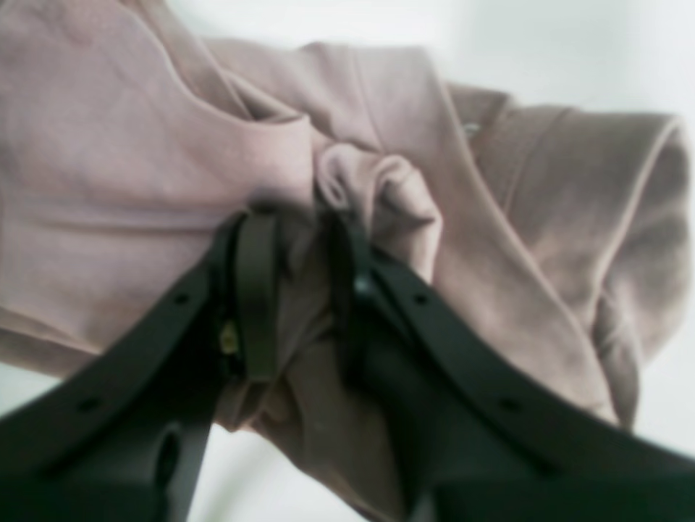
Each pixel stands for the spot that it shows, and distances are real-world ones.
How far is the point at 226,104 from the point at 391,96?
0.05 metres

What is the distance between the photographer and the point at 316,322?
11.1cm

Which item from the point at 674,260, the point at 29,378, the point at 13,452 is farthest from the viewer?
the point at 29,378

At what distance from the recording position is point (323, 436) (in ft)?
0.33

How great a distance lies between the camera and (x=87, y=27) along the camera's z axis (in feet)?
0.39

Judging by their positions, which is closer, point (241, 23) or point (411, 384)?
point (411, 384)

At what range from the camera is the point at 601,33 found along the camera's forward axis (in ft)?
0.39

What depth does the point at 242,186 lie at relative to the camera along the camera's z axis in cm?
11.7

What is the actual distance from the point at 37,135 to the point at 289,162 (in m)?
0.09

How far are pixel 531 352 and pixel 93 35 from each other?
161mm

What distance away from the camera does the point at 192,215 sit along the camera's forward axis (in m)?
0.12

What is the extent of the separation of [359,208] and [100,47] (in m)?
0.10

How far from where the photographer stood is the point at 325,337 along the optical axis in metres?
0.11

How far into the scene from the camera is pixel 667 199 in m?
0.10

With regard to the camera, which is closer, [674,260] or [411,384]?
[411,384]

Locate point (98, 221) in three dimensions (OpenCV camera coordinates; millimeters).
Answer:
(-85, -13, 126)

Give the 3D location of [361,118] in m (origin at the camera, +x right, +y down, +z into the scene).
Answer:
(0.004, -0.041, 0.116)

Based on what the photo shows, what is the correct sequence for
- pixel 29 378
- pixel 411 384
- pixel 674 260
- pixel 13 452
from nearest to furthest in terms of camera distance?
1. pixel 13 452
2. pixel 411 384
3. pixel 674 260
4. pixel 29 378

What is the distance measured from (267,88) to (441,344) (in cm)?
9.1

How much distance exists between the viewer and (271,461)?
13.5 centimetres

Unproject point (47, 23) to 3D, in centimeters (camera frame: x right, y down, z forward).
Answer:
(-10.0, -7.9, 12.0)

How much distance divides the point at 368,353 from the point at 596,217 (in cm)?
6.5

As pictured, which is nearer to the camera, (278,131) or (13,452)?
(13,452)
